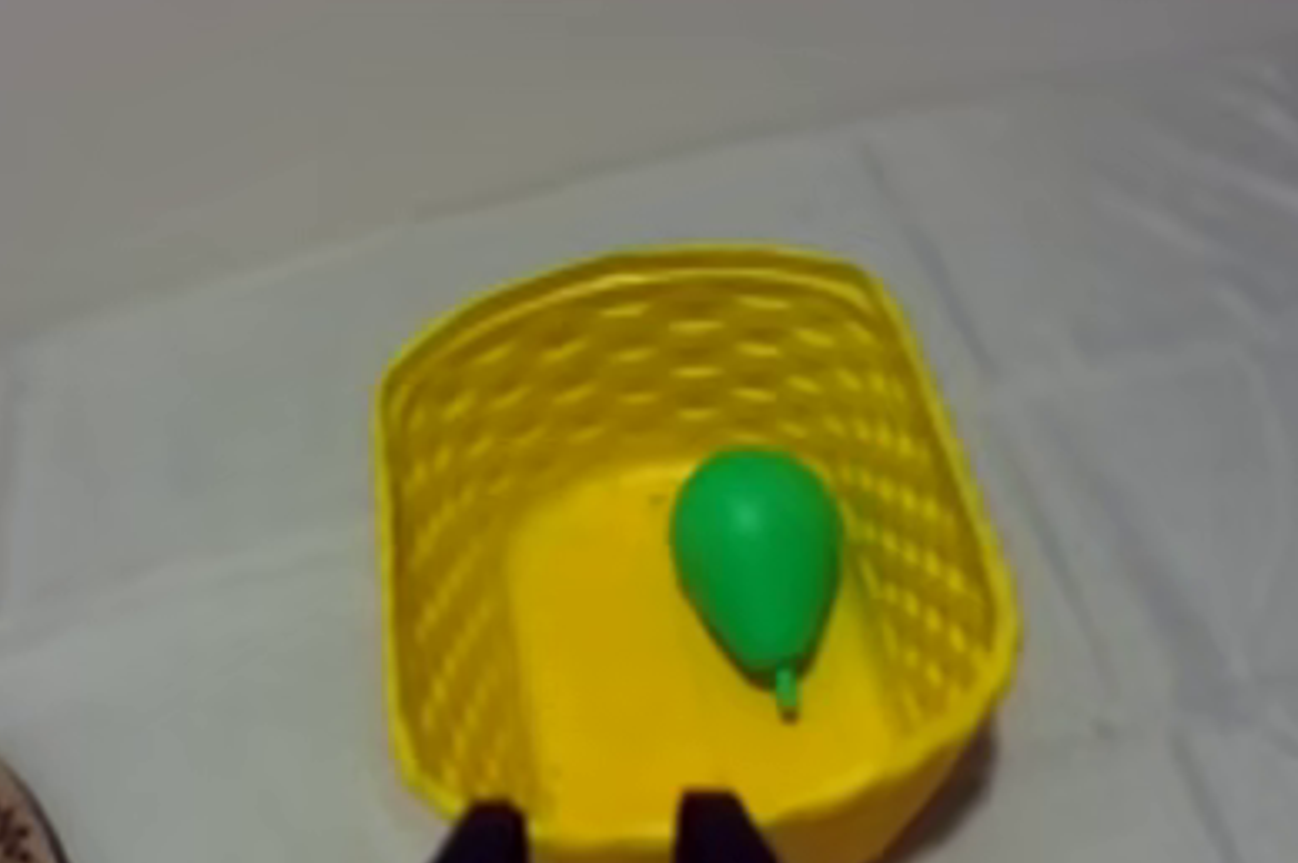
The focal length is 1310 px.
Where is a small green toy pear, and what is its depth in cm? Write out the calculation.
Pixel: (757, 556)
Opposite edges: (722, 649), (787, 456)
Size in pixels = √((787 − 722)² + (649 − 456)²) = 204 px
Physical size ≈ 7.1 cm
Distance = focal length × physical size / size in pixels = 1310 × 7.1 / 204 = 45.6 cm
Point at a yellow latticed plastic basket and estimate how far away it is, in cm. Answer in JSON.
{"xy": [463, 543], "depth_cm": 46.3}
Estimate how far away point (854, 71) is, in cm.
62.9
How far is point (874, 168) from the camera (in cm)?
61.8
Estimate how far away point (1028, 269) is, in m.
0.566
